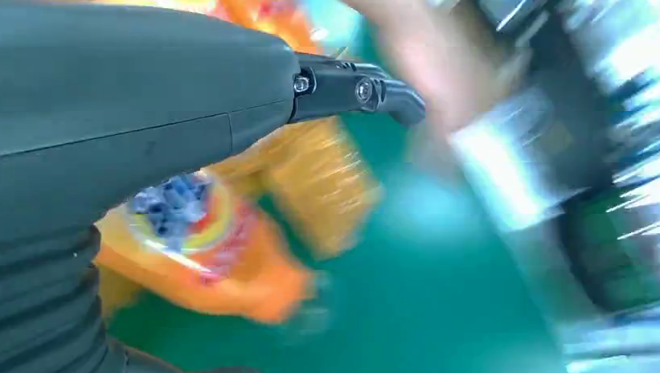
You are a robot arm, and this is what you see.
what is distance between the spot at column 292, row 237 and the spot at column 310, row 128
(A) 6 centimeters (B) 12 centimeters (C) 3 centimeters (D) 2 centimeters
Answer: B
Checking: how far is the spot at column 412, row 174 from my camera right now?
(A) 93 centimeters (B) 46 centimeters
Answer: B
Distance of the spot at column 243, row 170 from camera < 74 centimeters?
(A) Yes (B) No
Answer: A
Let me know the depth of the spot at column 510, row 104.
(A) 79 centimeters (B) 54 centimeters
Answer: A
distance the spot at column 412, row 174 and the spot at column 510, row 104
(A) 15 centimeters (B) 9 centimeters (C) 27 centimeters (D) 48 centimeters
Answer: D
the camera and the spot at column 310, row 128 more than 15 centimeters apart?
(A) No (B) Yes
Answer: B
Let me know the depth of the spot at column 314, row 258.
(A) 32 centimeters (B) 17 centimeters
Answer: A
